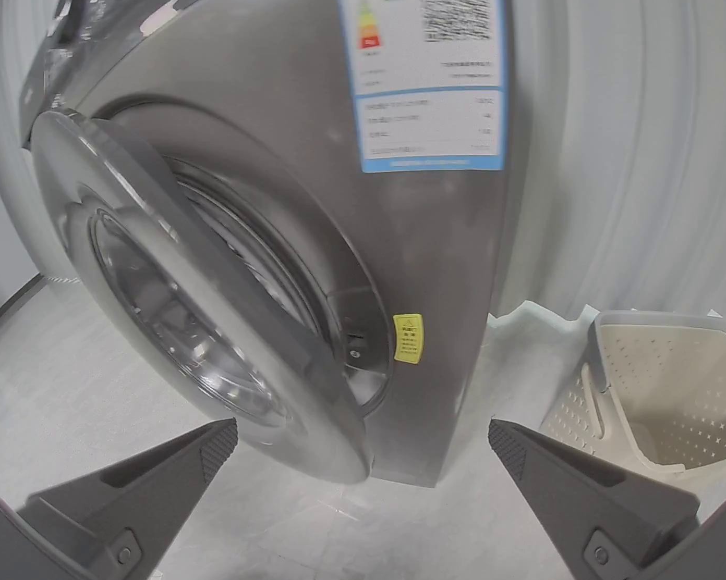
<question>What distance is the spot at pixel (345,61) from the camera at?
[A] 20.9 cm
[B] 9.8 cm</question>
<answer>B</answer>
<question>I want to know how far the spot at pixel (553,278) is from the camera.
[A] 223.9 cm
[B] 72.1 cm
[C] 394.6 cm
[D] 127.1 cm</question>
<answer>B</answer>
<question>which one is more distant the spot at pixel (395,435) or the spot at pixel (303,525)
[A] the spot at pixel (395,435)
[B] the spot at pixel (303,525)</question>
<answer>B</answer>
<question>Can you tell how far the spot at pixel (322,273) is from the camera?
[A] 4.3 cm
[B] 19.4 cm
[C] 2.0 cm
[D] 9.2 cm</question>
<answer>B</answer>
